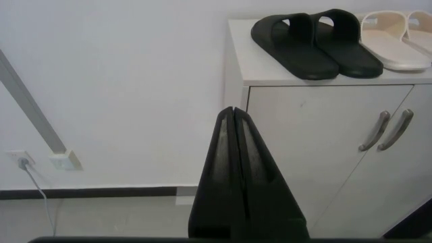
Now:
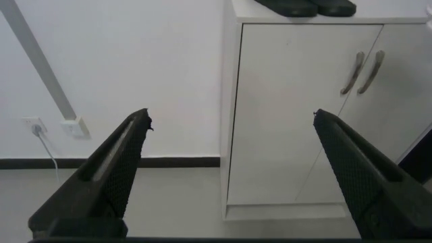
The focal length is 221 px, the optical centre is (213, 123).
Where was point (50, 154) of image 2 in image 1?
[37, 185]
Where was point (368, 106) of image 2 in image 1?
[389, 161]
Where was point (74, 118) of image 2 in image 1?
[64, 151]
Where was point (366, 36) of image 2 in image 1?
[393, 96]
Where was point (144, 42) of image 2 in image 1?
[138, 77]
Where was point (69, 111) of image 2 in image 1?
[59, 145]
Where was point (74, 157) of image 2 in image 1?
[64, 188]
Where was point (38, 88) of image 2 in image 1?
[23, 122]
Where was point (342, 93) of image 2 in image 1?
[361, 150]
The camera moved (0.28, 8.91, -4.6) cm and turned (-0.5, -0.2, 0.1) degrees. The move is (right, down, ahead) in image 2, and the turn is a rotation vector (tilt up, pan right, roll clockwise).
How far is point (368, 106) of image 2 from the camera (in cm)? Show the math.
Match in image 1: (389, 161)
Lens distortion: small
Without the rotation = (389, 161) rotated by (0.5, 0.2, -0.1) degrees = (390, 159)
Disparity in y = 159 − 106 = 53 px
Pixels from centre = 159 − 123 = 36 px
Depth = (focal length × move down − pixels from centre × move ahead) / disparity = (221 × 8.91 − 36 × (-4.6)) / 53 = (1969.11 − (-165.6)) / 53 = 2134.71 / 53 = 40.3 cm
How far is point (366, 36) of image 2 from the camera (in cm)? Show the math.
Match in image 1: (393, 96)
Lens distortion: small
Without the rotation = (393, 96) rotated by (0.5, 0.2, -0.1) degrees = (394, 94)
Disparity in y = 94 − 36 = 58 px
Pixels from centre = 94 − 123 = -29 px
Depth = (focal length × move down − pixels from centre × move ahead) / disparity = (221 × 8.91 − (-29) × (-4.6)) / 58 = (1969.11 − 133.4) / 58 = 1835.71 / 58 = 31.7 cm
